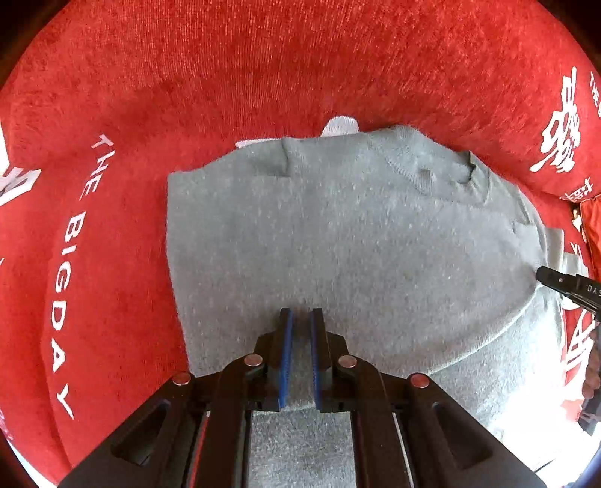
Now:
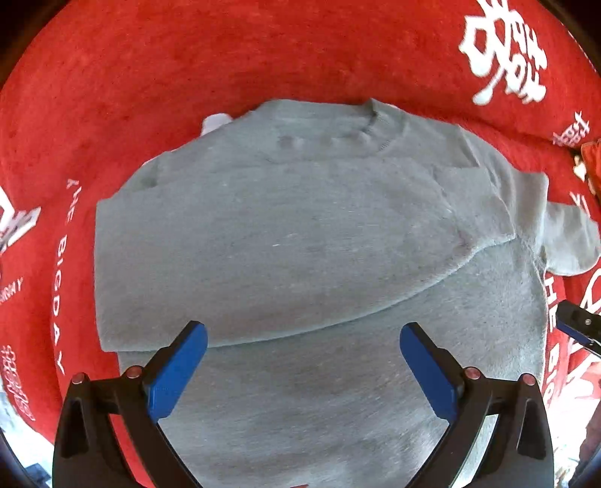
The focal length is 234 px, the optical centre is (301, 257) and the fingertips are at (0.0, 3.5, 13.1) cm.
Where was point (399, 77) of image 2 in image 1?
[502, 142]
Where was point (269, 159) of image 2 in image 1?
[417, 187]
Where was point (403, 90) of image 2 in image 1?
[495, 150]
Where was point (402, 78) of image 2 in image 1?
[503, 143]
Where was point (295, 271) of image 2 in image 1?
[462, 303]
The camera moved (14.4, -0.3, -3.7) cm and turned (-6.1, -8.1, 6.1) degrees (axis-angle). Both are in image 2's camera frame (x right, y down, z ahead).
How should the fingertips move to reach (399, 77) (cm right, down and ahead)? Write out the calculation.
In image 1: (502, 142)
Lens distortion: too large to triangulate
Depth: about 16.5 cm
Right of the camera: about 9.7 cm
Down from the camera: about -17.9 cm
From the fingertips = (right, down, depth) - fingertips = (9.7, -17.9, 16.5) - (0.0, 3.5, 13.1) = (9.7, -21.4, 3.4) cm
Between the fingers? no
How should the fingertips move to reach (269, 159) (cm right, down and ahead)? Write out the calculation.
In image 1: (417, 187)
Lens distortion: too large to triangulate
Depth: about 18.7 cm
Right of the camera: about -2.8 cm
Down from the camera: about -8.4 cm
From the fingertips = (right, down, depth) - fingertips = (-2.8, -8.4, 18.7) - (0.0, 3.5, 13.1) = (-2.8, -11.9, 5.6) cm
Between the fingers? no
